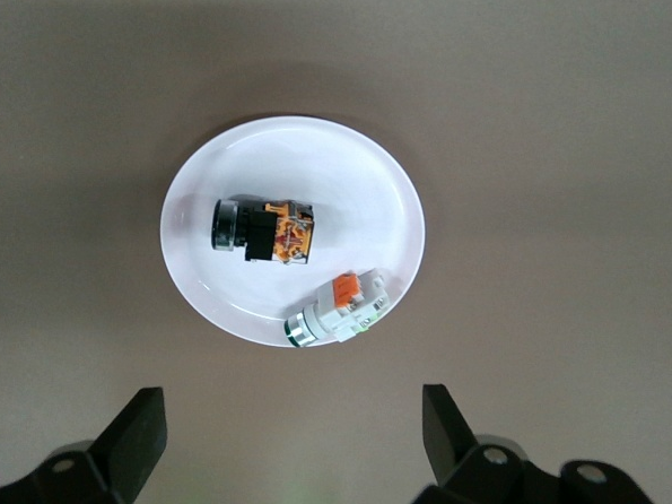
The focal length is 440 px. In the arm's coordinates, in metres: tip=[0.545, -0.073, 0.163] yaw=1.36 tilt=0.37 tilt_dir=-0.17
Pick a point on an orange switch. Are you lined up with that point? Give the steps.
Orange switch: at (262, 231)
Spot straight below the gripper: (299, 223)
Error right in the picture ≈ -0.024 m
Error up in the picture ≈ -0.003 m
Picture right, in the arm's axes = (cos(yaw), sin(yaw)) = (cos(1.36), sin(1.36)) = (0.209, 0.978)
Picture up, in the arm's axes = (-sin(yaw), cos(yaw)) = (-0.978, 0.209)
Move = error right × picture right + error up × picture up = -0.024 × (0.209, 0.978) + (-0.003) × (-0.978, 0.209) = (-0.002, -0.024) m
New position = tip + move = (0.545, -0.073) + (-0.002, -0.024) = (0.543, -0.097) m
Length of the move = √((-0.002)² + (-0.024)²) = 0.024 m
Lined up (within 0.02 m)? 0.024 ≥ 0.02, so no
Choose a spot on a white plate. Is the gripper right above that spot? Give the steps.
White plate: at (381, 199)
Spot straight below the gripper: (299, 223)
Error right in the picture ≈ 0.058 m
Error up in the picture ≈ 0.006 m
Picture right, in the arm's axes = (cos(yaw), sin(yaw)) = (cos(1.36), sin(1.36)) = (0.209, 0.978)
Picture up, in the arm's axes = (-sin(yaw), cos(yaw)) = (-0.978, 0.209)
Move = error right × picture right + error up × picture up = 0.058 × (0.209, 0.978) + 0.006 × (-0.978, 0.209) = (0.006, 0.058) m
New position = tip + move = (0.545, -0.073) + (0.006, 0.058) = (0.551, -0.015) m
Length of the move = √(0.006² + 0.058²) = 0.058 m
Lined up (within 0.02 m)? 0.058 ≥ 0.02, so no
